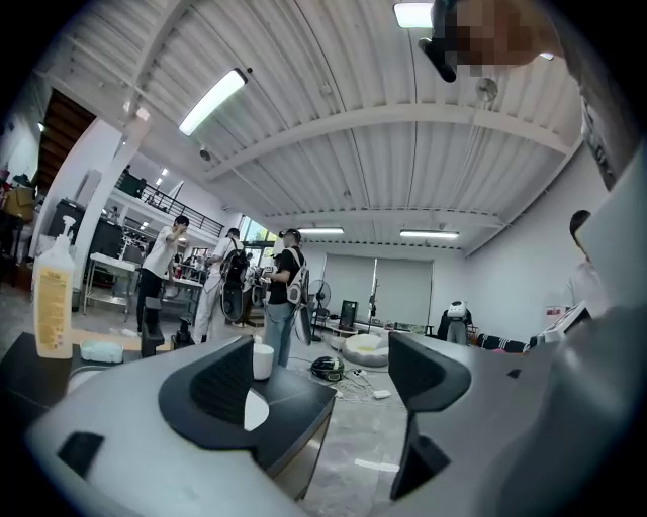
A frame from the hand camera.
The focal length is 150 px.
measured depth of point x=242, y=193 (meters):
3.0
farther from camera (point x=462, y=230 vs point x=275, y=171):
point x=462, y=230
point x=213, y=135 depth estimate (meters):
1.6
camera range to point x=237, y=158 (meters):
1.9
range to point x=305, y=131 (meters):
1.4
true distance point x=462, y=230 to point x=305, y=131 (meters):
3.7
